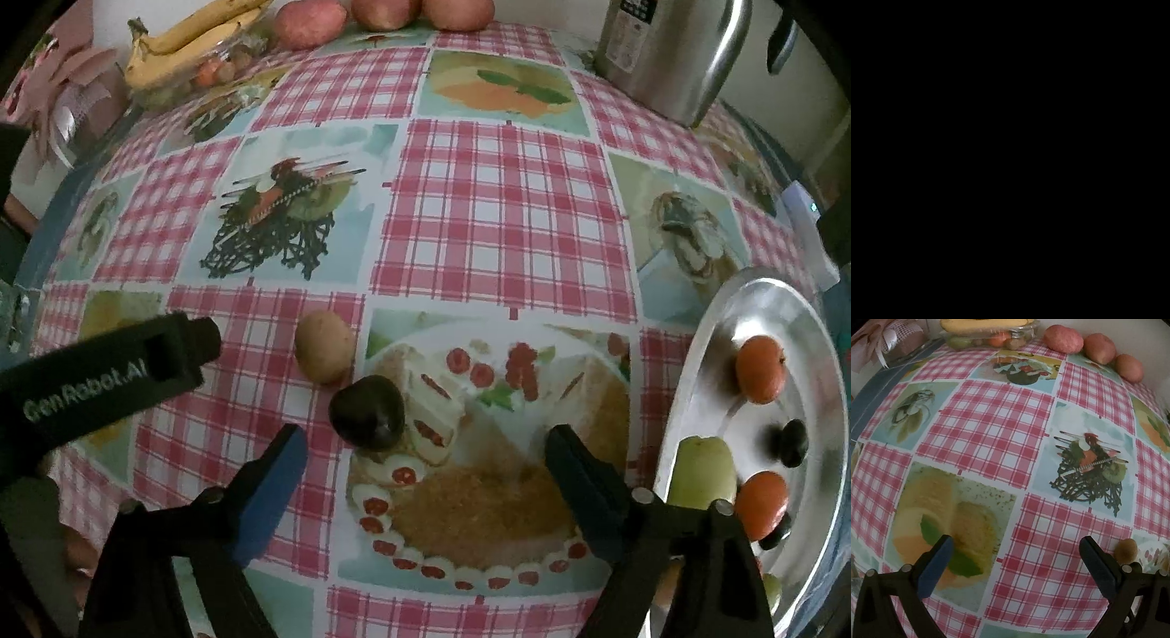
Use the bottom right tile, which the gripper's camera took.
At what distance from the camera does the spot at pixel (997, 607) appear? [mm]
roughly 94 mm

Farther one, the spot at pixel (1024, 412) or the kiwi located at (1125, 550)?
the spot at pixel (1024, 412)

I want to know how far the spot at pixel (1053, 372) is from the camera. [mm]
roughly 178 mm

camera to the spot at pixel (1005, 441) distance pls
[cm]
roughly 14.0 cm

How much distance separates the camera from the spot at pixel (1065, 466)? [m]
roughly 0.133 m

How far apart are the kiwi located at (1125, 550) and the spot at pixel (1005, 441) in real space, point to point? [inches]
roughly 6.0 in

